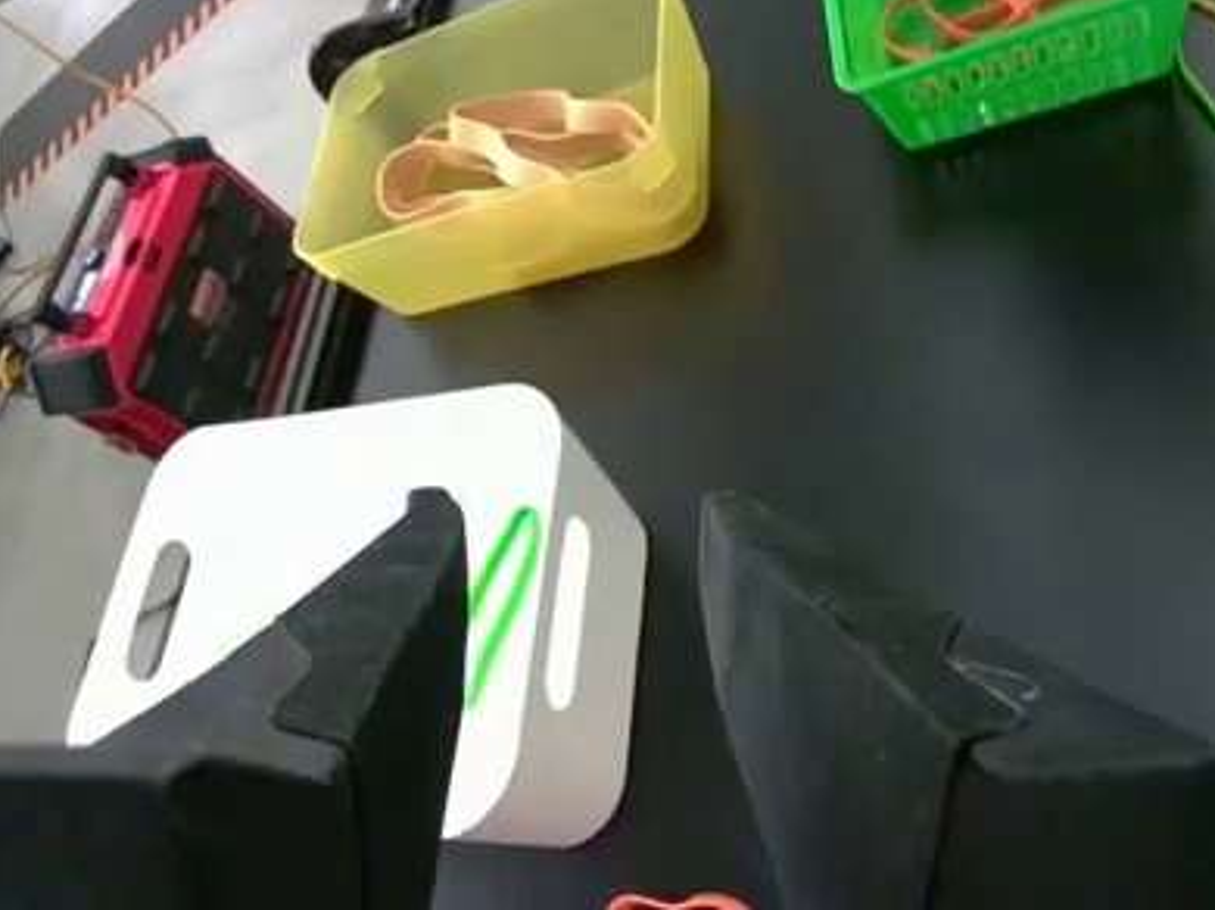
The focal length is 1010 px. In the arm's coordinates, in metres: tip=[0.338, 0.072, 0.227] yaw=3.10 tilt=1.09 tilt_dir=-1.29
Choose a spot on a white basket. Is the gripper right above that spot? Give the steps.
White basket: at (294, 500)
Spot straight below the gripper: (994, 881)
Gap right in the image: about -0.224 m
Gap up in the image: about 0.159 m
Image right, in the arm's axes = (cos(yaw), sin(yaw)) = (cos(3.10), sin(3.10)) = (-0.999, 0.042)
Image up, in the arm's axes = (-sin(yaw), cos(yaw)) = (-0.042, -0.999)
Move = gap right * image right + gap up * image up = -0.224 * (-0.999, 0.042) + 0.159 * (-0.042, -0.999) = (0.217, -0.168) m
Goal = tip + move = (0.338, 0.072) + (0.217, -0.168) = (0.555, -0.096) m
Length of the move = sqrt(0.217^2 + (-0.168)^2) = 0.274 m
Lined up (within 0.02 m)? 0.274 >= 0.02, so no
